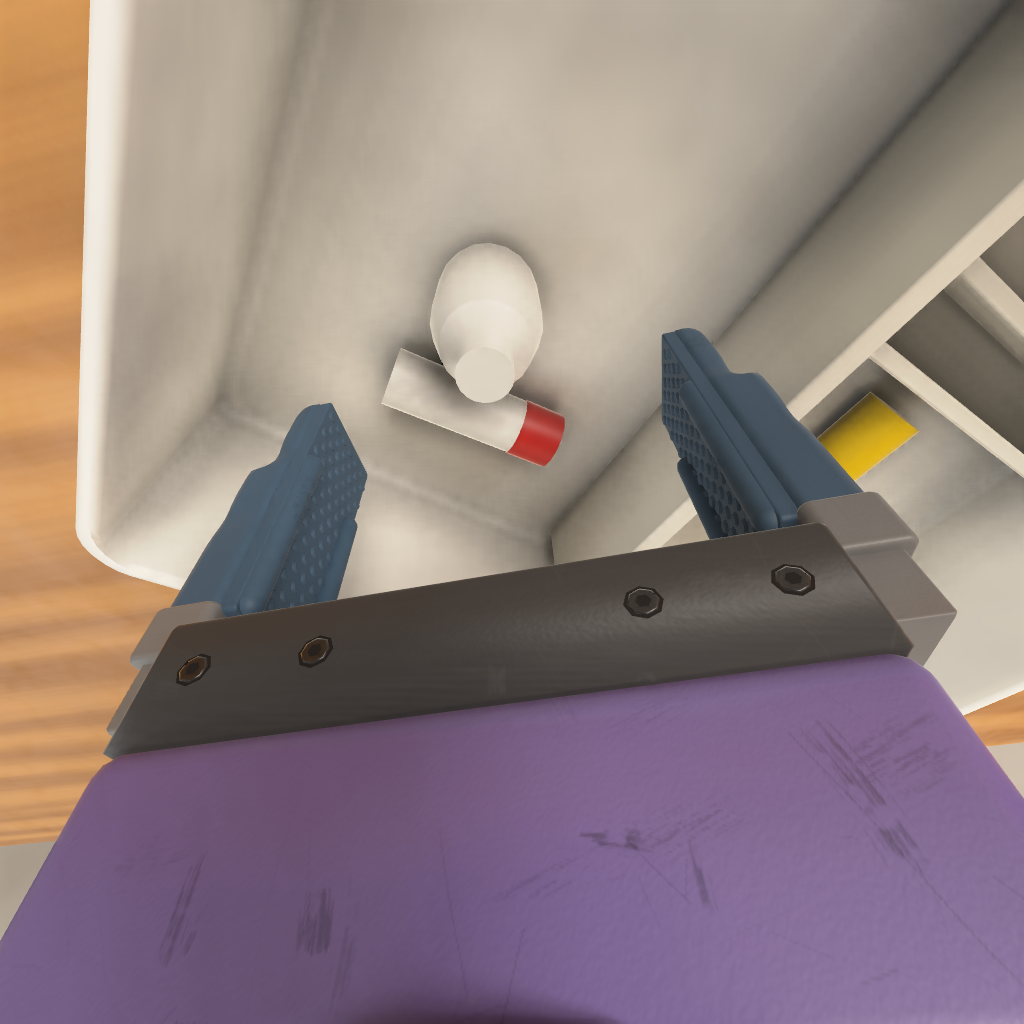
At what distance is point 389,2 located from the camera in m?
0.132

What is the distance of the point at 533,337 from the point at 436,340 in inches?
1.13

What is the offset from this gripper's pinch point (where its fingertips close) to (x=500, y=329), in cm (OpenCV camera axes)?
(0.0, -1.9, -1.4)

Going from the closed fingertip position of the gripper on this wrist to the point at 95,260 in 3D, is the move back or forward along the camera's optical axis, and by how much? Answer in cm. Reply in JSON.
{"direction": "back", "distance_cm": 5.8}

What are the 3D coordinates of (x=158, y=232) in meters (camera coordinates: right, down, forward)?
(-0.073, -0.058, 0.104)

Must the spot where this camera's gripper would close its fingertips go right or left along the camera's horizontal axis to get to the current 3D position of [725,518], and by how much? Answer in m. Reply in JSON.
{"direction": "right", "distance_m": 0.049}

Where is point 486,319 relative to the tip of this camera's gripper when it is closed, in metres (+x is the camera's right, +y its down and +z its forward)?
(-0.004, -0.022, -0.014)

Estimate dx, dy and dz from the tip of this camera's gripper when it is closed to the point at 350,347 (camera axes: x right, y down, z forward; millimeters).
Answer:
(-59, -33, 43)

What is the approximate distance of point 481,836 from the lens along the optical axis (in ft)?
0.150

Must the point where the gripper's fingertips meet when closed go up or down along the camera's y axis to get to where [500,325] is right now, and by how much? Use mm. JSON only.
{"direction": "up", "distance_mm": 21}

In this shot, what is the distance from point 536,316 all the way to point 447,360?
31 millimetres

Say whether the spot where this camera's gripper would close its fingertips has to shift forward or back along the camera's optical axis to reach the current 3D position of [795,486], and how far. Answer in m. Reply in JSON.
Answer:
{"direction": "back", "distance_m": 0.067}

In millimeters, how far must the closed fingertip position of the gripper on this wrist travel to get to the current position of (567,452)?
83

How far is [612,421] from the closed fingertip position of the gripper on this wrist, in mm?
83

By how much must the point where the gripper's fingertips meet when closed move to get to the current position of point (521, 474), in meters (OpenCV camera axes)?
(0.008, 0.013, 0.085)

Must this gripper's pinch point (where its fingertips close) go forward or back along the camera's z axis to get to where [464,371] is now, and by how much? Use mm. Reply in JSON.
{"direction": "back", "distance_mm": 18}

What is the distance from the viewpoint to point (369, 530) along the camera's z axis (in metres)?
0.206

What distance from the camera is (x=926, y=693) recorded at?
0.155 feet

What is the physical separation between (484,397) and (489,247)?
6.1cm

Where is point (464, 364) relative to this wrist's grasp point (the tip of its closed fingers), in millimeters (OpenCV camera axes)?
(-9, -8, -19)
